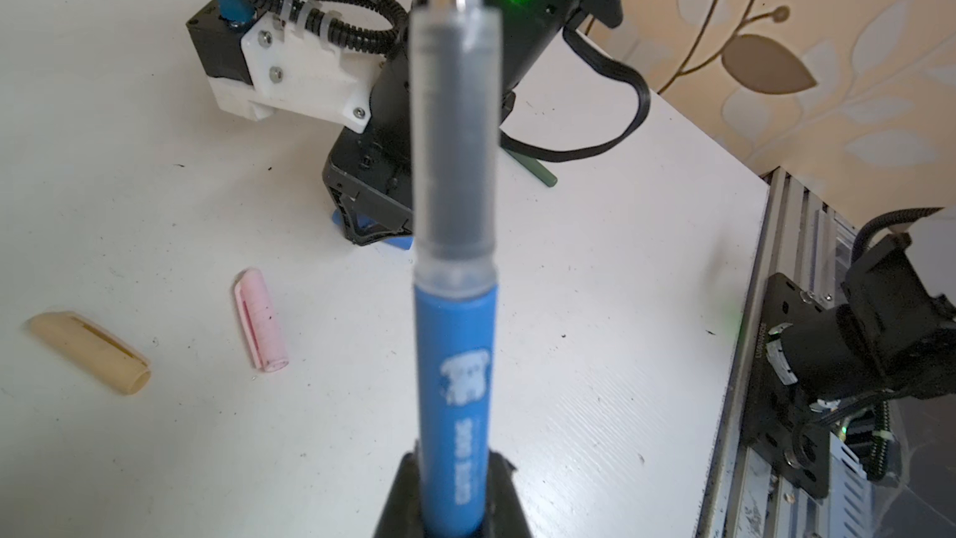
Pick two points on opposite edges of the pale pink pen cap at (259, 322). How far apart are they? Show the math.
Physical span ~ 5.8 cm
Endpoints: (244, 271), (274, 370)
Apparent span = sqrt((274 - 244)**2 + (370 - 271)**2) = 103 px
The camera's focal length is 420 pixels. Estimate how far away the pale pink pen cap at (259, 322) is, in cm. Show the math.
Depth = focal length * physical span / apparent span = 420 * 5.8 / 103 = 23.7 cm
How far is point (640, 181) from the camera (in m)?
0.45
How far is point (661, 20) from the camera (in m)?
0.57
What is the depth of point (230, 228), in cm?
27.1
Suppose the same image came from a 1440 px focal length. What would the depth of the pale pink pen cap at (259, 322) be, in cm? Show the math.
Depth = focal length * physical span / apparent span = 1440 * 5.8 / 103 = 81.1 cm
